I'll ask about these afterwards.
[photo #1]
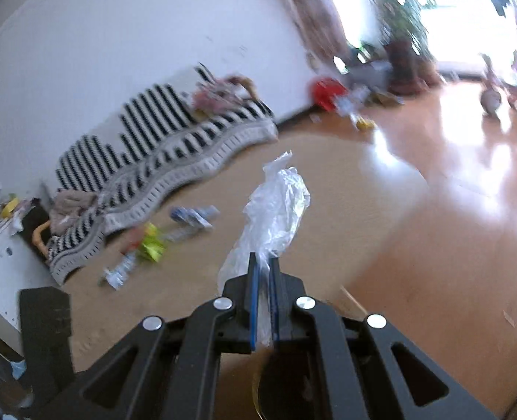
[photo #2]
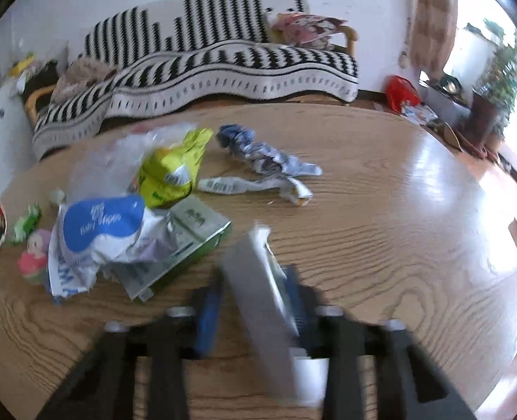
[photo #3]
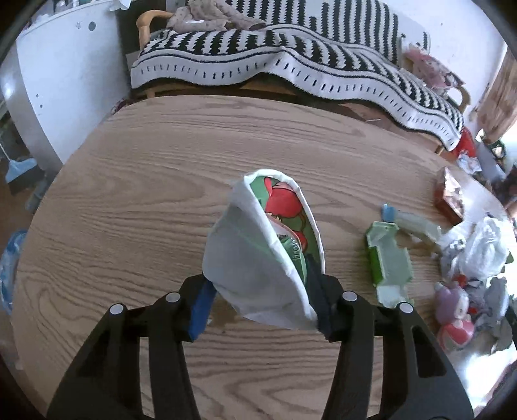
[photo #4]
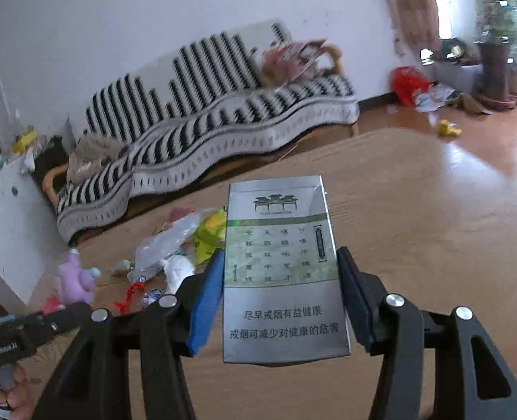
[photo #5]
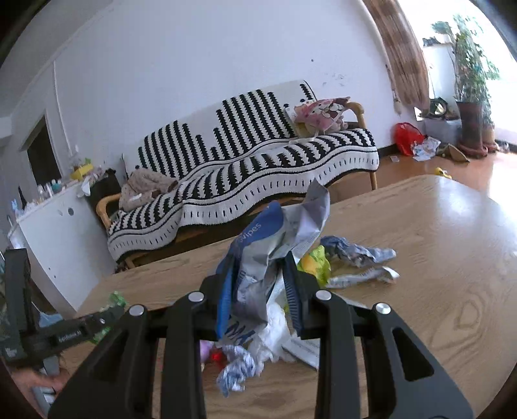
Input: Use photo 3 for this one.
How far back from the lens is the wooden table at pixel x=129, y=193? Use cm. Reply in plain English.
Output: From where the picture was taken, the wooden table at pixel x=129, y=193 is about 17.6 cm away.
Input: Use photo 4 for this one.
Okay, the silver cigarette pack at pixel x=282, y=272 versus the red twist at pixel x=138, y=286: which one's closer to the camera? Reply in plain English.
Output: In the comparison between the silver cigarette pack at pixel x=282, y=272 and the red twist at pixel x=138, y=286, the closer to the camera is the silver cigarette pack.
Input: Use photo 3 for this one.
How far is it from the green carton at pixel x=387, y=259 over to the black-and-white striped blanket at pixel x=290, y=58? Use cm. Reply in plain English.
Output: The Euclidean distance from the green carton at pixel x=387, y=259 to the black-and-white striped blanket at pixel x=290, y=58 measures 68.6 cm.
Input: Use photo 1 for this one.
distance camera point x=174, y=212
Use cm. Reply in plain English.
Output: From where the picture was taken, point x=174, y=212 is about 50.7 cm away.
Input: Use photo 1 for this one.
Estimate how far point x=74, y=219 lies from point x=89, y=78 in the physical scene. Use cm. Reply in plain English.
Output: Going straight from point x=89, y=78 to point x=74, y=219 covers 113.1 cm.
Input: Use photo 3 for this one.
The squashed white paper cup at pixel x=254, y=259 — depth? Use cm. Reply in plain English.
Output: In camera coordinates, the squashed white paper cup at pixel x=254, y=259 has a depth of 7.9 cm.
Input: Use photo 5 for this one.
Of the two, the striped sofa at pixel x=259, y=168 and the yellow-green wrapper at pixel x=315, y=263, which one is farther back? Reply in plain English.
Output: Between the striped sofa at pixel x=259, y=168 and the yellow-green wrapper at pixel x=315, y=263, the greater distance from the camera belongs to the striped sofa.
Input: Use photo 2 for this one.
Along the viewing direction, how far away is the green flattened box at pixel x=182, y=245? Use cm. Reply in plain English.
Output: The distance from the camera to the green flattened box at pixel x=182, y=245 comes out to 15.8 cm.
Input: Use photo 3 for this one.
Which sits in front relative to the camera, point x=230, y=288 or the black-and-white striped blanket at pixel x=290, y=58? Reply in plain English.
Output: Looking at point x=230, y=288 and the black-and-white striped blanket at pixel x=290, y=58, the camera sits closer to point x=230, y=288.
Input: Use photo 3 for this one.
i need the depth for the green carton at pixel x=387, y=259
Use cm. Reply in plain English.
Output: Relative to the camera, the green carton at pixel x=387, y=259 sits at a depth of 14.5 cm.
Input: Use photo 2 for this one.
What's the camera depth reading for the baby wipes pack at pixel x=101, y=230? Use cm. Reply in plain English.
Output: The baby wipes pack at pixel x=101, y=230 appears at a camera distance of 11.7 cm.
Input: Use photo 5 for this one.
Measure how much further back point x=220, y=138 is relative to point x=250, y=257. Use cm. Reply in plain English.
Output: Depth-wise, point x=220, y=138 exceeds point x=250, y=257 by 123.4 cm.
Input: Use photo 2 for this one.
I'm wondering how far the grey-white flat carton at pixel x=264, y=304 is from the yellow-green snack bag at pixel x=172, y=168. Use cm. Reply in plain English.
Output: The distance of the yellow-green snack bag at pixel x=172, y=168 from the grey-white flat carton at pixel x=264, y=304 is about 12.7 cm.
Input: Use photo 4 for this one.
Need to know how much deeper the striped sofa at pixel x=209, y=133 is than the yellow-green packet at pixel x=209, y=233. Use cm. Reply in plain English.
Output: How much farther the striped sofa at pixel x=209, y=133 is than the yellow-green packet at pixel x=209, y=233 from the camera: 62.3 cm.
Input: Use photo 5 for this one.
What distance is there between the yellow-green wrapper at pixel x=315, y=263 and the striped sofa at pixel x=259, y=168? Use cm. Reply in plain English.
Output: The estimated distance from the striped sofa at pixel x=259, y=168 to the yellow-green wrapper at pixel x=315, y=263 is 73.6 cm.
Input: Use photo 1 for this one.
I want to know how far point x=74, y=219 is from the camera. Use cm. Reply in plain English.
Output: Point x=74, y=219 is at a depth of 106.1 cm.
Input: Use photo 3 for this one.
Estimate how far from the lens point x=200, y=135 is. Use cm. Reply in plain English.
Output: The distance from the camera to point x=200, y=135 is 22.9 cm.
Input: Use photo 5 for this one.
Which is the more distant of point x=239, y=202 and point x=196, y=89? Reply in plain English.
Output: As for point x=239, y=202 and point x=196, y=89, the farther away is point x=196, y=89.
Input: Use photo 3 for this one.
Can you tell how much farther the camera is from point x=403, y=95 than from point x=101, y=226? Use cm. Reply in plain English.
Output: From the viewpoint, point x=403, y=95 is farther than point x=101, y=226 by approximately 40.6 cm.
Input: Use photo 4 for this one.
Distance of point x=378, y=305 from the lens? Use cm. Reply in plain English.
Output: The z-distance from the camera to point x=378, y=305 is 7.9 cm.
